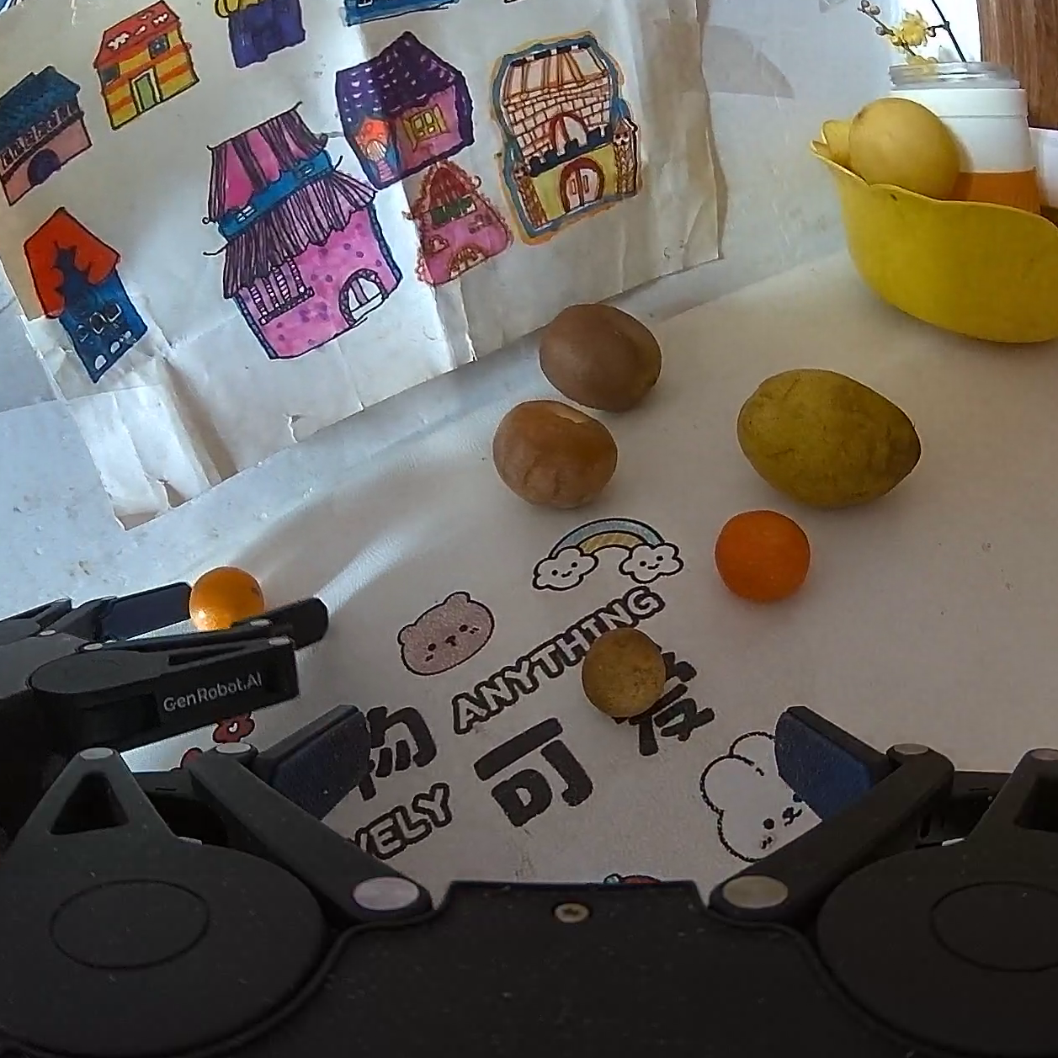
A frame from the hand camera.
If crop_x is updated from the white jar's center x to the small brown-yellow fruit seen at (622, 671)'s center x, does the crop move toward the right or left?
left
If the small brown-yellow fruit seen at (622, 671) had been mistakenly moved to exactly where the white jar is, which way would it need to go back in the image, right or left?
left
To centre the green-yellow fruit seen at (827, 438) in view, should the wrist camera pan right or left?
right
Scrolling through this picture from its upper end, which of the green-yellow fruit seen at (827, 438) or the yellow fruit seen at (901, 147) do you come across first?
the yellow fruit
